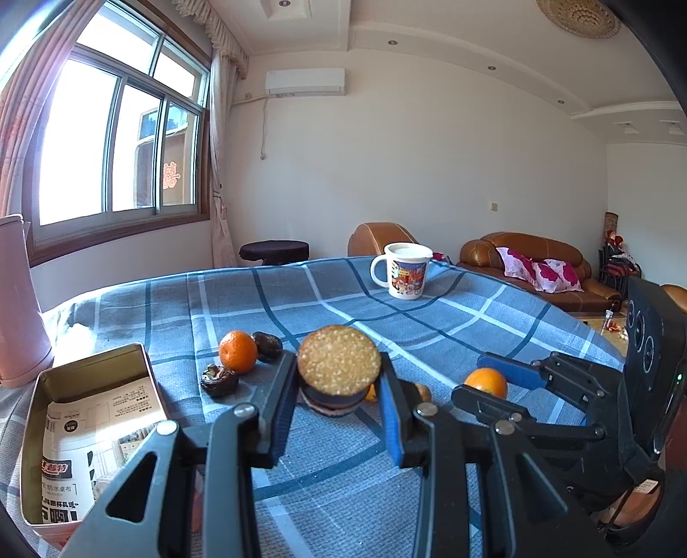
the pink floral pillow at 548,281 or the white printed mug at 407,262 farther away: the pink floral pillow
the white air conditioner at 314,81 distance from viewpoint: 194.2 cm
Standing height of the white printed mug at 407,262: 9.1 cm
